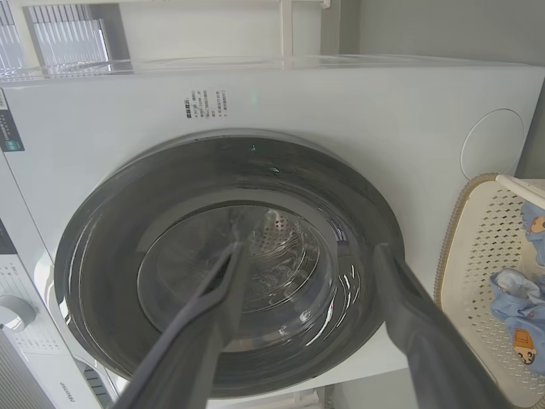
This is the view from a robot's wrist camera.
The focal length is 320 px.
The camera is separated from point (361, 87) by 0.39 m.
Looking through the camera, point (315, 203) is about 0.41 m away.
The camera sees point (42, 85) at a depth of 0.35 m.
Looking at point (20, 61) and point (394, 153), what sits nearer the lens is point (394, 153).
Point (300, 11) lies at roughly 1.20 m from the camera.
The distance from the camera to point (334, 226) is 0.44 m.
From point (334, 226) to point (315, 203) it is 0.05 m.
